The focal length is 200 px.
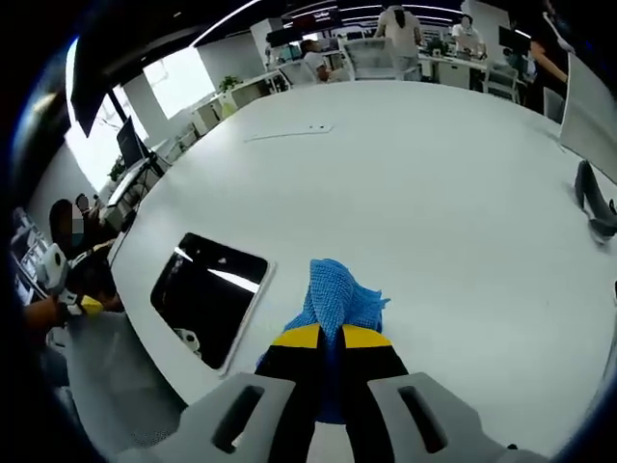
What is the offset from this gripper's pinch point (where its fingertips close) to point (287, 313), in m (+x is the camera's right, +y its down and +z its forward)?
(-0.044, 0.029, 0.073)

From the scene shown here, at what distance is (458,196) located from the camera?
0.776ft

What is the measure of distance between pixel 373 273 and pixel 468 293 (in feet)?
0.355

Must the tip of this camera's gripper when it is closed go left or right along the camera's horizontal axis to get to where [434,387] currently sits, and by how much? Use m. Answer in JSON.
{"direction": "right", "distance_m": 0.029}

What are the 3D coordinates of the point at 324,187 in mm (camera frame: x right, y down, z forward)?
(9, -73, 311)

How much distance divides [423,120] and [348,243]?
1.323 feet

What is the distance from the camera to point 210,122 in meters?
3.757

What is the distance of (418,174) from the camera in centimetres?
28.1

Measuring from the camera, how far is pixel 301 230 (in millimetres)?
268

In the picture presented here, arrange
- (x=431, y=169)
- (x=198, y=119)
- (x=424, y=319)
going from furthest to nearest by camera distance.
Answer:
(x=198, y=119)
(x=431, y=169)
(x=424, y=319)

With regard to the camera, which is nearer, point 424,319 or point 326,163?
point 424,319

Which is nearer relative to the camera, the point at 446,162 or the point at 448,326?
the point at 448,326

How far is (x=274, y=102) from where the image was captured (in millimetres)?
828

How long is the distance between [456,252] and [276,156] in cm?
39.0

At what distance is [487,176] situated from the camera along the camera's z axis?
24.3 cm

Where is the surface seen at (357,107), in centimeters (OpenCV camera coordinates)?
(11.7, -38.4, 52.0)

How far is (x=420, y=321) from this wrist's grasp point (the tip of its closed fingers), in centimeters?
9.7

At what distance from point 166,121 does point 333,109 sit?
198.36 inches

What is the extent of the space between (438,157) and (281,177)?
291 mm

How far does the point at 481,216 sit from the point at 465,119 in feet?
1.232

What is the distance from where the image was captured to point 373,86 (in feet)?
2.216

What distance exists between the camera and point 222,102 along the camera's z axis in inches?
121.79

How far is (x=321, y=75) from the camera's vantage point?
161.6 centimetres

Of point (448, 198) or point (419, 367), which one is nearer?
point (419, 367)

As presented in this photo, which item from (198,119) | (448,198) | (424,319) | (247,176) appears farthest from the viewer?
(198,119)

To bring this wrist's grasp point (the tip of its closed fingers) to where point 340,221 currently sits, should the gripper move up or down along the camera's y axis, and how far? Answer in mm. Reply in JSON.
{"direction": "up", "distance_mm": 72}

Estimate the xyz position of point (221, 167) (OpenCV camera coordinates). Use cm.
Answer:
(-26.1, -17.9, 47.9)
